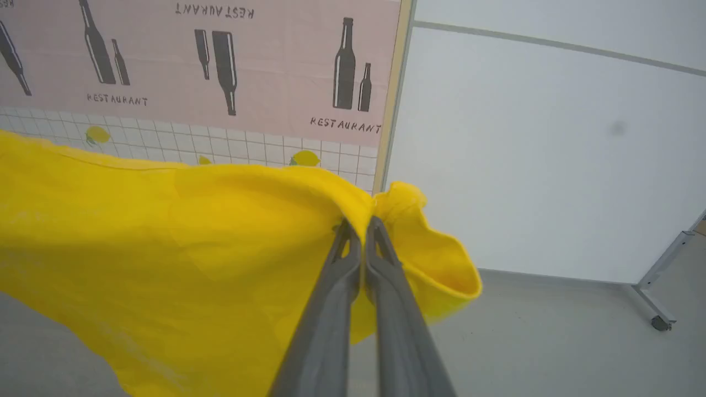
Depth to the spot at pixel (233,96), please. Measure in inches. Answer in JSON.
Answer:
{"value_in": 25.8}
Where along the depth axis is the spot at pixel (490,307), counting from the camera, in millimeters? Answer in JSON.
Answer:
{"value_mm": 1051}
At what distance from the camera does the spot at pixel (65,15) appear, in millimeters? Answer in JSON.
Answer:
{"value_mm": 574}
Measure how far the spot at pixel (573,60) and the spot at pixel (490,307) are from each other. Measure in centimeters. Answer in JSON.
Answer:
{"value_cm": 87.0}
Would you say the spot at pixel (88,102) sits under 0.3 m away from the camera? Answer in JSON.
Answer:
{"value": false}
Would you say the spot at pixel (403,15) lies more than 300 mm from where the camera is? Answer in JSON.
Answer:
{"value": true}
